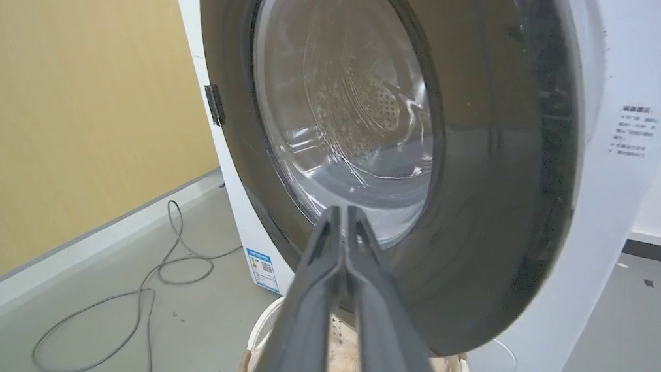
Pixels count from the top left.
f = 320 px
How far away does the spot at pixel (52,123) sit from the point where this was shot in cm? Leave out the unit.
84.1

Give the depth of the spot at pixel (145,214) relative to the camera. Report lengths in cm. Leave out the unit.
110.4

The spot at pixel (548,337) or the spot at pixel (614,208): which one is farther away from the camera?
spot at pixel (548,337)

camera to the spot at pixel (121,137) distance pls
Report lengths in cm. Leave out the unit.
99.0

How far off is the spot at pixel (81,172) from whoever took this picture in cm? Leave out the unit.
92.4

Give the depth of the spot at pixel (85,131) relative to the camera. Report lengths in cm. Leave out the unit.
90.9

